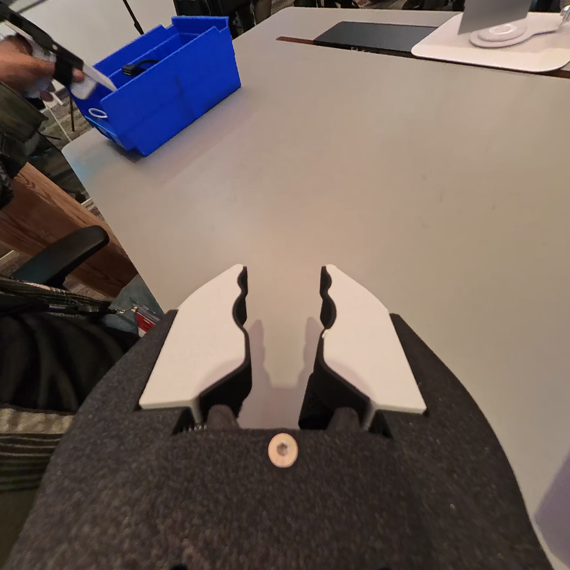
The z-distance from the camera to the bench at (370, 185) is 303 mm.
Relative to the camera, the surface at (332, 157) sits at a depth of 345 mm.
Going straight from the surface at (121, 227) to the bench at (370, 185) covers 375 mm.
